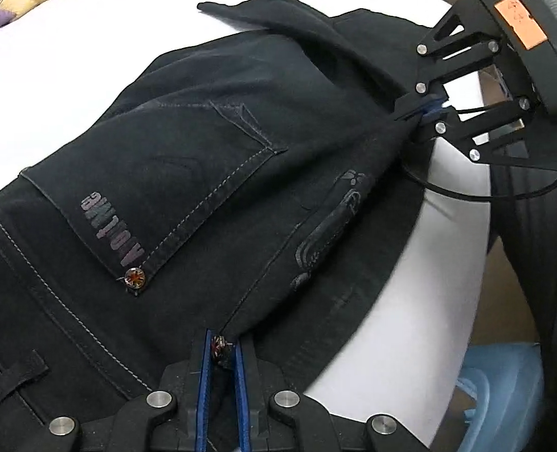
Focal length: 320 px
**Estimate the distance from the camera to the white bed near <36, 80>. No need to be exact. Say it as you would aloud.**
thirteen inches

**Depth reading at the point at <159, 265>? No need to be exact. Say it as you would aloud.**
six inches

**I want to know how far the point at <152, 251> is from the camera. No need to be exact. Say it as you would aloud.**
six inches

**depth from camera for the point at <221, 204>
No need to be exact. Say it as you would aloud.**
six inches

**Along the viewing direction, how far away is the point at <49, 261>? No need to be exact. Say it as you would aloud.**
five inches

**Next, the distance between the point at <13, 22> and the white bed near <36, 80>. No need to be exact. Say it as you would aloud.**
twenty-seven inches

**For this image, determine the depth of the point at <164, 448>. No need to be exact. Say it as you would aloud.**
two inches

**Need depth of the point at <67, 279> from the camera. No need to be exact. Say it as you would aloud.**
five inches

